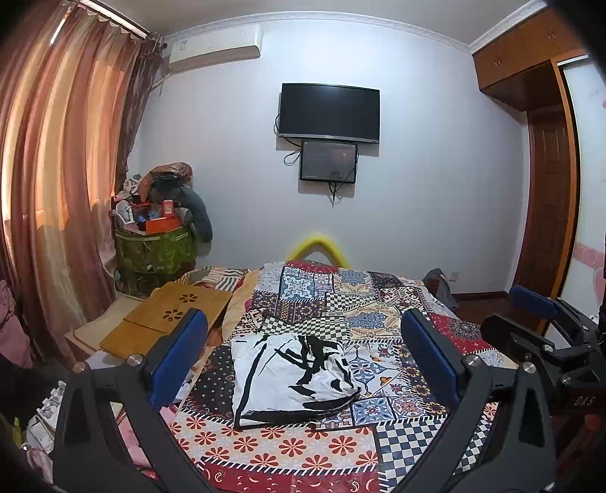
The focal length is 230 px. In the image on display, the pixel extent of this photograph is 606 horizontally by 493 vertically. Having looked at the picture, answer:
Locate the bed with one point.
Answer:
(288, 451)

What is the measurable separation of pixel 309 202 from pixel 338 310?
41.99 inches

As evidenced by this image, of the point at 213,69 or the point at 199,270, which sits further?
the point at 213,69

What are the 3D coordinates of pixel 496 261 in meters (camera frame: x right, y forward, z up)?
(1.956, 1.747, -0.175)

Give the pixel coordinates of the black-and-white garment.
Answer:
(292, 376)

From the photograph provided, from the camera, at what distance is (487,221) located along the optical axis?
5.430 ft

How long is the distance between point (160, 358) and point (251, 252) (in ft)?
5.814

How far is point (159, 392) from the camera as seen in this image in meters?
0.061

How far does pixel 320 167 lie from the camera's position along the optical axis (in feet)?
5.104

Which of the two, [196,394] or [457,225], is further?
[457,225]

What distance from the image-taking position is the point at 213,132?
1.588m

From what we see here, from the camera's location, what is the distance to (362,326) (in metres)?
0.607

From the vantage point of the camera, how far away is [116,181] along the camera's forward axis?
4.600 ft

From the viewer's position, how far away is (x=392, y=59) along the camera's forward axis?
1356mm

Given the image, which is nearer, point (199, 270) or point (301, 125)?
point (199, 270)

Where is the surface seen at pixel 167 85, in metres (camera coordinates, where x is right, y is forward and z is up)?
(-1.244, 1.477, 1.457)

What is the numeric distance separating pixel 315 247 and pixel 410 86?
5.111 feet

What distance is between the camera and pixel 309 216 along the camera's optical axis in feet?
5.649

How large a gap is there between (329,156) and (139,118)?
1717 mm
